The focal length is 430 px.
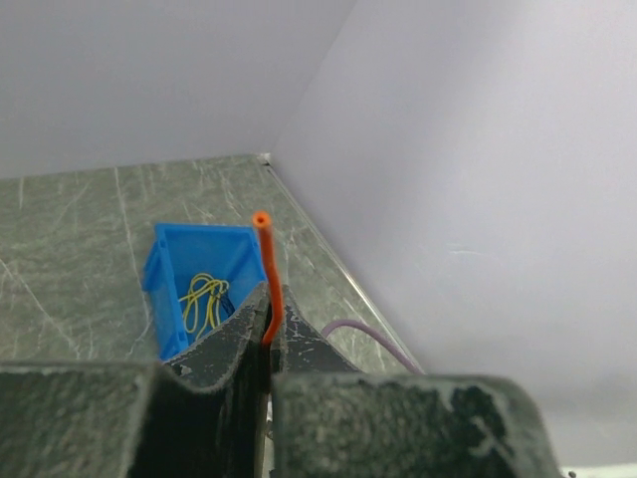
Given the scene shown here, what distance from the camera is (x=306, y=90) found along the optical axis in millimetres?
911

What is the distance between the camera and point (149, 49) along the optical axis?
61.5cm

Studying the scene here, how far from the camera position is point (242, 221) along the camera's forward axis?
827 millimetres

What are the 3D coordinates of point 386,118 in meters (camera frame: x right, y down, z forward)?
(0.125, -0.224, 0.805)

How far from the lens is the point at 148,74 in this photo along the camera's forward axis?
646 mm

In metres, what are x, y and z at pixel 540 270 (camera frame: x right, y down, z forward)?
(0.346, 0.049, 0.690)

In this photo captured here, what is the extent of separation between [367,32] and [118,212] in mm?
546

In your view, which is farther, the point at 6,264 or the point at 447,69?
the point at 447,69

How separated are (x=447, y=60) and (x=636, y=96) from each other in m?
0.265

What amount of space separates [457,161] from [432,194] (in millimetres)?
73

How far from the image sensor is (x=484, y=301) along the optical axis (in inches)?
30.01

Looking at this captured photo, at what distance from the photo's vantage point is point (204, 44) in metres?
0.667

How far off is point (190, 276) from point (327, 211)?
1.214 feet

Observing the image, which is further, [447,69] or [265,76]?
[265,76]

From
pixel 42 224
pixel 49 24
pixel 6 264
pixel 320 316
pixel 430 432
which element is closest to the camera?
pixel 430 432

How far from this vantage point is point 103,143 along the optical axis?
69.5 cm

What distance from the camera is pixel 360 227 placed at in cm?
89.8
